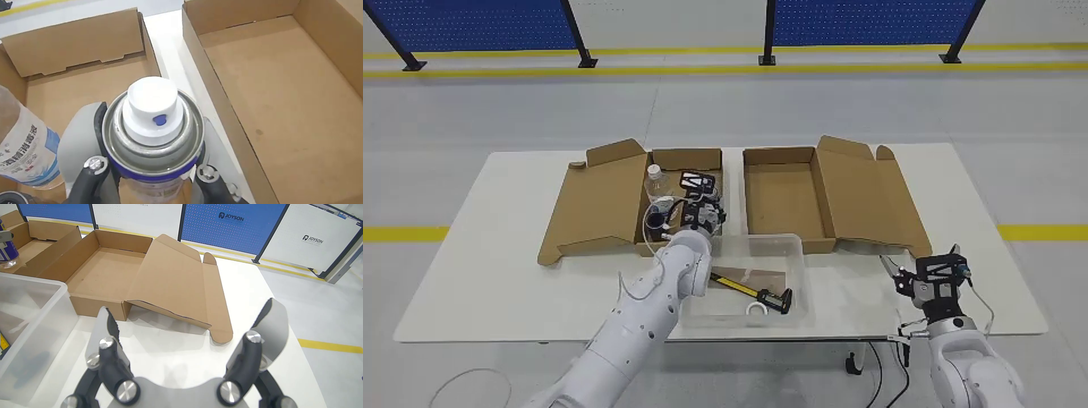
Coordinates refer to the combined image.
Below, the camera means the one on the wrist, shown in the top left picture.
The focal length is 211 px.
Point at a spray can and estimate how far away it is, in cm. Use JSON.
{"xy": [153, 126], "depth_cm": 8.9}
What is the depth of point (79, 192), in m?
0.08
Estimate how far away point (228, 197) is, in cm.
8.3
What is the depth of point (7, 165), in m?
0.18
